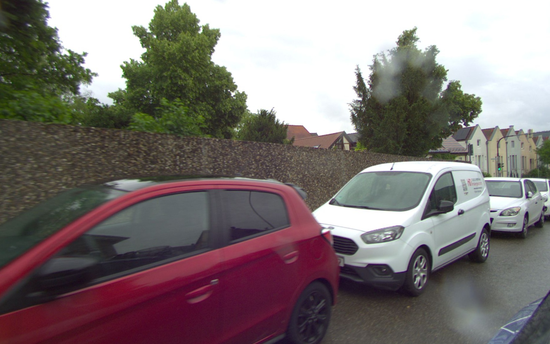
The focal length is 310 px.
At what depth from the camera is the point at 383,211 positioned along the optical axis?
425cm

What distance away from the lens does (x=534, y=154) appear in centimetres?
7040

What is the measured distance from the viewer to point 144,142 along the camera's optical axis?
18.9ft

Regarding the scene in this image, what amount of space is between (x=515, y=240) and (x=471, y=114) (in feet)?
57.3

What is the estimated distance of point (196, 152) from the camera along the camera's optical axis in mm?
6462

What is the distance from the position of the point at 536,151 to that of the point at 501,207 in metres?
81.8

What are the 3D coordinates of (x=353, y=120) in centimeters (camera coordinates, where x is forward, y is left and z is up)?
(1687, -416, 267)

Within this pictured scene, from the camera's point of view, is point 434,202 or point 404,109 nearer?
point 434,202

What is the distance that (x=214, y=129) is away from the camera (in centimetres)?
2096

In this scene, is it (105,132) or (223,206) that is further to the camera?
(105,132)

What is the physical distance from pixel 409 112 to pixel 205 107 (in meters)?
11.2

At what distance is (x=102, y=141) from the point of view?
5.24 m

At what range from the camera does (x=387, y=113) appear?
15175mm

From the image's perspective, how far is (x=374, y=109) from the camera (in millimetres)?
16402

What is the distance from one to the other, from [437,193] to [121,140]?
5.19 m

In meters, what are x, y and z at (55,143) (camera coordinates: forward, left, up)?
(4.78, 3.48, 0.44)

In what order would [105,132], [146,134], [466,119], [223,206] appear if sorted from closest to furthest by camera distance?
[223,206] → [105,132] → [146,134] → [466,119]

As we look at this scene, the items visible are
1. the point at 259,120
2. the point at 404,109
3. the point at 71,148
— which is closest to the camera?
the point at 71,148

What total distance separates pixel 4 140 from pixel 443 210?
6392 millimetres

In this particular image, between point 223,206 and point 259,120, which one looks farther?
point 259,120

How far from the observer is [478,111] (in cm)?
2262

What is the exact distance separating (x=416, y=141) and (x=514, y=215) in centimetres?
886

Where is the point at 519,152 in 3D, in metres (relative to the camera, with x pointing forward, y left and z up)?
(62.34, -47.04, 3.58)
